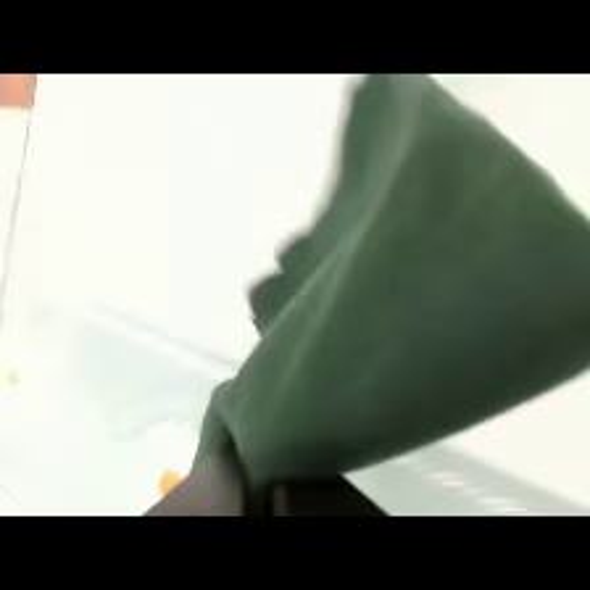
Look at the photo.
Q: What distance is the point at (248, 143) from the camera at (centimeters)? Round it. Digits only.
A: 48
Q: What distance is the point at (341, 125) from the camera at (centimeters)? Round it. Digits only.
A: 42
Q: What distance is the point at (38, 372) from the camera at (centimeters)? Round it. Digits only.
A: 71
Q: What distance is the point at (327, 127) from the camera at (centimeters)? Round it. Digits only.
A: 43
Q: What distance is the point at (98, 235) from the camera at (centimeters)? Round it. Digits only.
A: 63
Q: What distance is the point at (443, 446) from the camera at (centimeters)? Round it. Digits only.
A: 37
